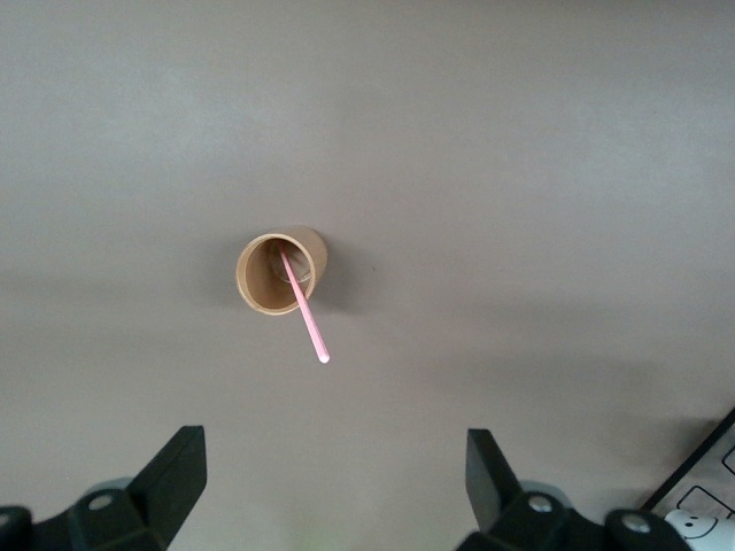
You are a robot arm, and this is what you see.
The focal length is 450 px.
Say whether the chopstick located at [309, 323] is less than 600 millimetres from the pincer tips. Yes or no?
=> Yes.
